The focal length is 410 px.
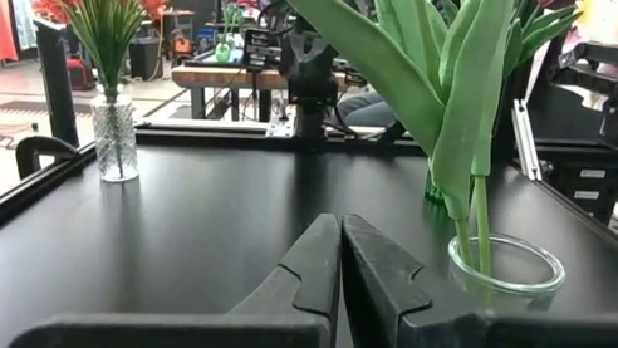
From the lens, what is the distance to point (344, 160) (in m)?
0.705

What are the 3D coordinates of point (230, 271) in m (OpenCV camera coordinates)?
(-0.076, 0.095, 0.396)

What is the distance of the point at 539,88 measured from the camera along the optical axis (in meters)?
3.403

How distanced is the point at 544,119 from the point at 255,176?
11.087ft

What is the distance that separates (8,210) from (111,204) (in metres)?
0.115

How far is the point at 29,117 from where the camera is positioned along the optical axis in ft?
12.492

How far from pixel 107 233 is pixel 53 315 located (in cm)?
13.5

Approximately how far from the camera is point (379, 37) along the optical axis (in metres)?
0.131

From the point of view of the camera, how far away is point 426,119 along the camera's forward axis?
0.145 m

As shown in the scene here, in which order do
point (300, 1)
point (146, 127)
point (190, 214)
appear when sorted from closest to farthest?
point (300, 1) < point (190, 214) < point (146, 127)

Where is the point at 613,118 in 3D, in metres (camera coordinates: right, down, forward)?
(0.582, -0.106, 0.772)

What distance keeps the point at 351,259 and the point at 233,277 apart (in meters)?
0.323

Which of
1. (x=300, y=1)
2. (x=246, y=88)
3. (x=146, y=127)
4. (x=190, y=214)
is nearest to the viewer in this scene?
(x=300, y=1)

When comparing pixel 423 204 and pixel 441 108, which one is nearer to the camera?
pixel 441 108

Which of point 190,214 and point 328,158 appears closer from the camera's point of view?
point 190,214

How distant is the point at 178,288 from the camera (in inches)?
14.50

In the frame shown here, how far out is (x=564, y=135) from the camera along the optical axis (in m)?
3.049

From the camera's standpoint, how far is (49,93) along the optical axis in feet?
7.751

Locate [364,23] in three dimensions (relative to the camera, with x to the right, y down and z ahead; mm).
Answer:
(18, -48, 129)

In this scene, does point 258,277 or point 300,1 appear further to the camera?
point 258,277

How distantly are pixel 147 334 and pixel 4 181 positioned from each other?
10.513 feet

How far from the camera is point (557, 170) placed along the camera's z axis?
770 mm

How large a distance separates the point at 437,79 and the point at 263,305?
4.54 inches
